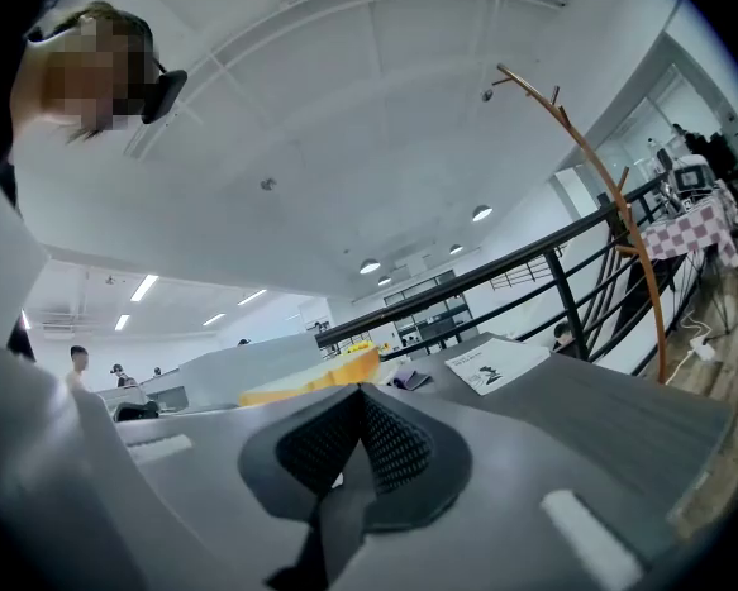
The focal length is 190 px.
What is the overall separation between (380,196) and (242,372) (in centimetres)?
406.0

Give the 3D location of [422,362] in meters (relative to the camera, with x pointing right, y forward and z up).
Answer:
(0.211, 0.727, -0.266)

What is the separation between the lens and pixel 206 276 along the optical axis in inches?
75.08

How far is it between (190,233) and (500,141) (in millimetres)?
5355

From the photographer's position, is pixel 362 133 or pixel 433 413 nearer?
pixel 433 413

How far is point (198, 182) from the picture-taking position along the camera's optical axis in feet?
6.08

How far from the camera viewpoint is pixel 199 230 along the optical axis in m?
1.86

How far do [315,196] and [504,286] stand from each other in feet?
20.46

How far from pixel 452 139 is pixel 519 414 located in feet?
13.69

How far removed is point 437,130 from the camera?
8.469 feet

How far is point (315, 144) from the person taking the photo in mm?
2257

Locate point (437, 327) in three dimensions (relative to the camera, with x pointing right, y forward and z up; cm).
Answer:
(254.7, 690.1, -118.3)

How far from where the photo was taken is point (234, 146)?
1749mm

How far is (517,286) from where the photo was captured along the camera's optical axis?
16.904ft

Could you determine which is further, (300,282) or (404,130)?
(300,282)

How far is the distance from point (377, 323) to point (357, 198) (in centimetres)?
326.8

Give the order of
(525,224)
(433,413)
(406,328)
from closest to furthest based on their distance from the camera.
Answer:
(433,413), (525,224), (406,328)

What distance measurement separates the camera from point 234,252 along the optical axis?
241.2cm

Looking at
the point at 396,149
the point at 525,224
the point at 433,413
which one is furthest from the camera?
the point at 525,224

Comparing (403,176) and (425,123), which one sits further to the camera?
(403,176)

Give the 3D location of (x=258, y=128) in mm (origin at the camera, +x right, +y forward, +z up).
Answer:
(-1356, 1705, 2079)

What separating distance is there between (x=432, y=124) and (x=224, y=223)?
362.0cm

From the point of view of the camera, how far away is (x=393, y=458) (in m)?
0.07
